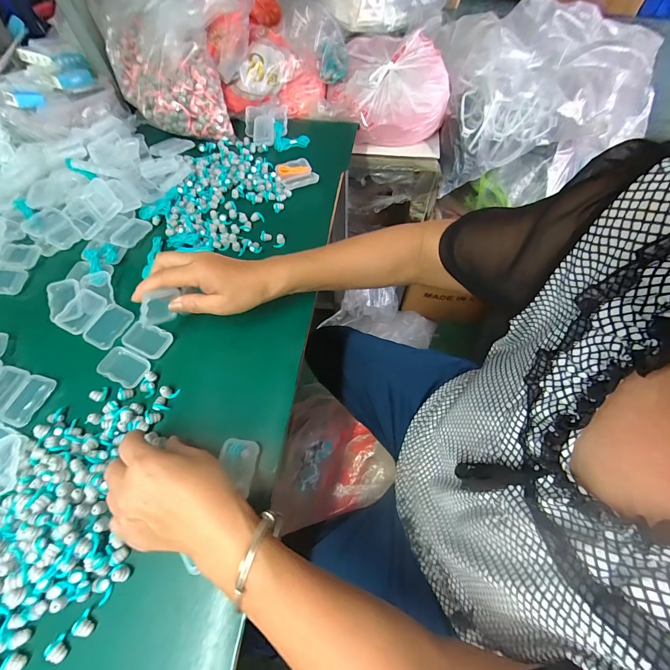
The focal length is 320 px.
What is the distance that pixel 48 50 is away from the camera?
602 mm

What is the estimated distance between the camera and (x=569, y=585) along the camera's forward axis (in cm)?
18.8

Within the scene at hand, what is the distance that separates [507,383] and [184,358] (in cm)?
34.9

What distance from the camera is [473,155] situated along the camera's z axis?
68.5cm

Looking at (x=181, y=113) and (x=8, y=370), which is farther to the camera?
(x=181, y=113)

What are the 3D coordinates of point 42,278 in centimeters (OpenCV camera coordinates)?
(-41.6, -8.0, 45.7)

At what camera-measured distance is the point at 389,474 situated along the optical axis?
51.6 cm

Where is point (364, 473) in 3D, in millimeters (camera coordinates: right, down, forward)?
(49, 228, 527)

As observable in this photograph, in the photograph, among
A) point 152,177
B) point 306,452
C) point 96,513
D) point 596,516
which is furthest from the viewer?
point 306,452

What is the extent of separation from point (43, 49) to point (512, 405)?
38.27 inches

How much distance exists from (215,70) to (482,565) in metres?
0.790

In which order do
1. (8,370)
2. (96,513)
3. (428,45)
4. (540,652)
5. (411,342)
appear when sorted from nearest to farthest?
(540,652)
(96,513)
(8,370)
(428,45)
(411,342)

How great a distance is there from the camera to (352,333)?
0.629 metres

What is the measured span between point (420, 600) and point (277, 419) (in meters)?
0.277

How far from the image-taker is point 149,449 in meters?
0.255

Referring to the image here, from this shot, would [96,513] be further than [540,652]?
Yes

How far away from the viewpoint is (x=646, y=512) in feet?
0.529

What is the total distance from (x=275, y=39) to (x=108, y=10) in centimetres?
29.1

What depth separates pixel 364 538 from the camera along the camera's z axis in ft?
1.413

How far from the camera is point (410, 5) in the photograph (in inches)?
30.15

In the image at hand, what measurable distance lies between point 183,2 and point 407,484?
771 millimetres

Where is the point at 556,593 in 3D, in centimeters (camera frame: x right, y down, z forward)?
(13.3, 15.5, 19.3)

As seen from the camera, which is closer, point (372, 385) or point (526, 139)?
point (372, 385)
